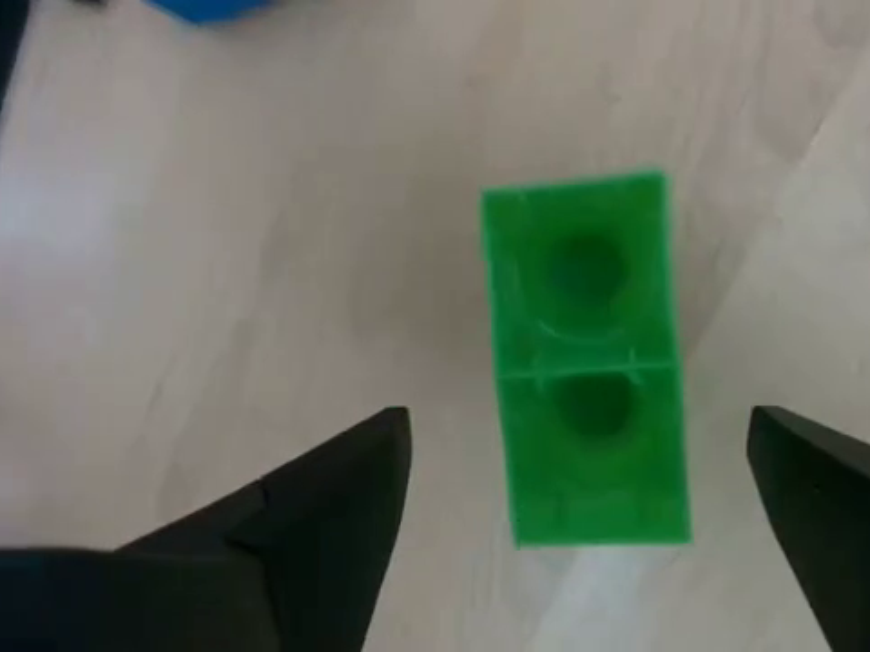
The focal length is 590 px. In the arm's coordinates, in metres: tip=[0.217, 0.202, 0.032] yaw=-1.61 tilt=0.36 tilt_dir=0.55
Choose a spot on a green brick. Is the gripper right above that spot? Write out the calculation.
Green brick: at (588, 355)
Going straight down, the gripper lands at: (579, 429)
Gap right in the picture ≈ 0.001 m
Gap up in the picture ≈ 0.014 m
Picture right, in the arm's axes = (cos(yaw), sin(yaw)) = (cos(-1.61), sin(-1.61)) = (-0.039, -0.999)
Picture up, in the arm's axes = (-sin(yaw), cos(yaw)) = (0.999, -0.039)
Move = gap right × picture right + gap up × picture up = 0.001 × (-0.039, -0.999) + 0.014 × (0.999, -0.039) = (0.014, -0.002) m
New position = tip + move = (0.217, 0.202) + (0.014, -0.002) = (0.231, 0.200) m
Length of the move = √(0.014² + (-0.002)²) = 0.014 m
Lined up (within 0.02 m)? 0.014 < 0.02, so yes
